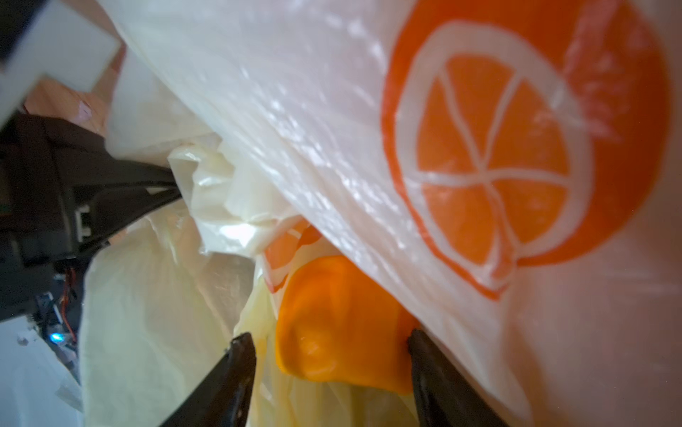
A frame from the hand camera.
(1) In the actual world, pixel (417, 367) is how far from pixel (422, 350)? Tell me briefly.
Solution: Roughly 0.7 cm.
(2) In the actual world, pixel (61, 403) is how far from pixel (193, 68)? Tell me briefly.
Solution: Roughly 43.2 cm.
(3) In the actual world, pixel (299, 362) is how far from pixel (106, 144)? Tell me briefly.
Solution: Roughly 15.4 cm.
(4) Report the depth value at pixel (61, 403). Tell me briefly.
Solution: Estimated at 27.9 cm.
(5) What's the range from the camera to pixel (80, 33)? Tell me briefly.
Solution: That's 8.0 cm.
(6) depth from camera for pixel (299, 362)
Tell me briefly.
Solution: Close to 8.6 cm.
